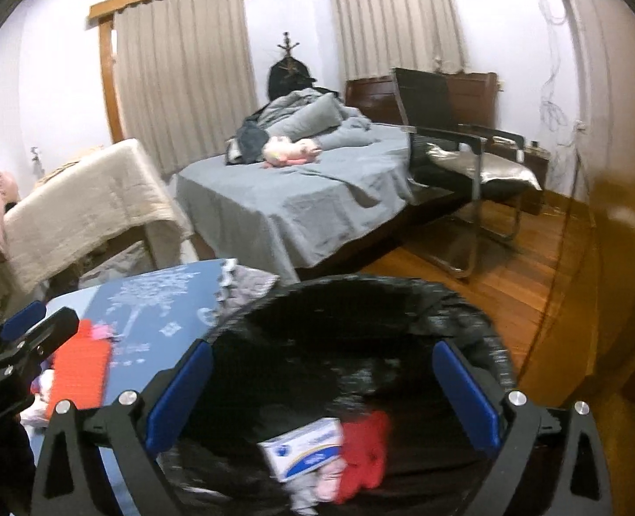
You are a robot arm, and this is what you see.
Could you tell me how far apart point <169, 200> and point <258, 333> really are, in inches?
approx. 23.7 inches

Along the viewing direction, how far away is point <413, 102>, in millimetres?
approx. 1049 millimetres

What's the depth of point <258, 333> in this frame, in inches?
approx. 12.9 inches

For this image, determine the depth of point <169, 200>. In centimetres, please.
approx. 71.4 centimetres

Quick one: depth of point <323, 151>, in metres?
approx. 1.383 metres

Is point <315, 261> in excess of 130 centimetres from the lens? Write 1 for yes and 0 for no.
0

